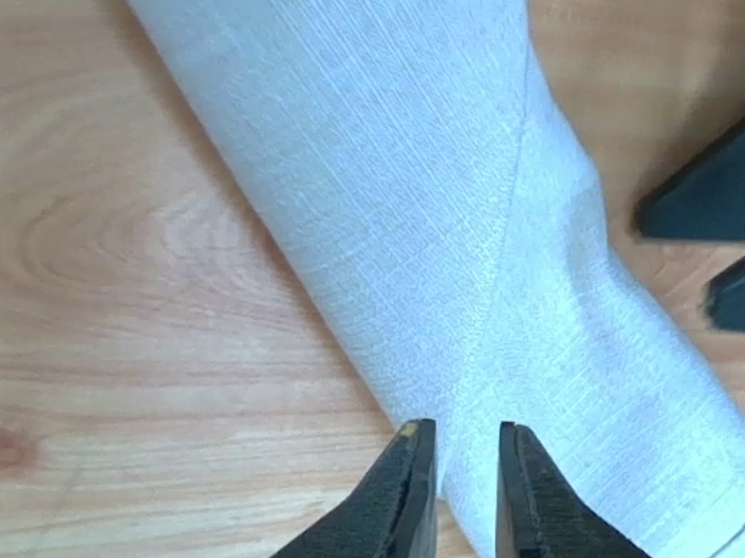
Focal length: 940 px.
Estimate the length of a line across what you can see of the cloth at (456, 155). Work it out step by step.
Physical span ≈ 7.6 cm
Edge pixels: (288, 259), (551, 98)
Span in pixels = √((551 − 288)² + (259 − 98)²) = 308 px
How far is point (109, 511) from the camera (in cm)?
23.1
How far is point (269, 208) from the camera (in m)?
0.214
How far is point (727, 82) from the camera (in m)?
0.291
